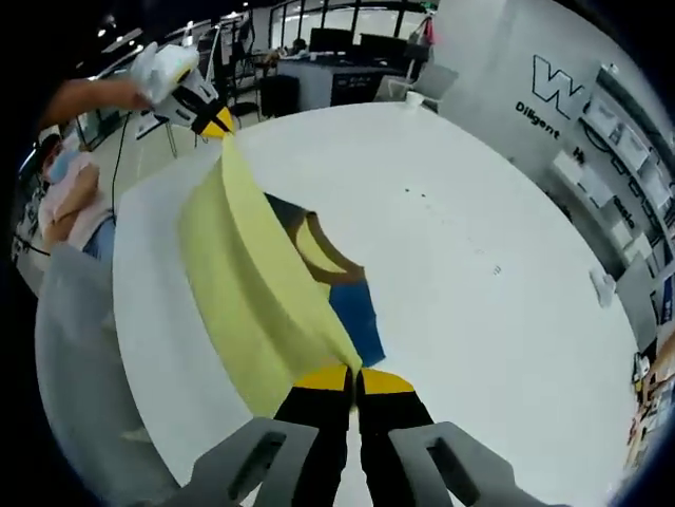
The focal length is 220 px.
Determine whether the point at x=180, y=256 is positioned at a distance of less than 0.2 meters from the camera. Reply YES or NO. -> NO
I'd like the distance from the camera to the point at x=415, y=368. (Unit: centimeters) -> ~23.8 centimeters
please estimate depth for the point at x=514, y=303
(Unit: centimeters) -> ~30.0 centimeters
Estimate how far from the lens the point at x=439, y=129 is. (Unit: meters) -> ~0.644 meters
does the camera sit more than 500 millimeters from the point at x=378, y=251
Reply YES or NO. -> NO
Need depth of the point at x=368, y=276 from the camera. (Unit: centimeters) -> ~29.5 centimeters
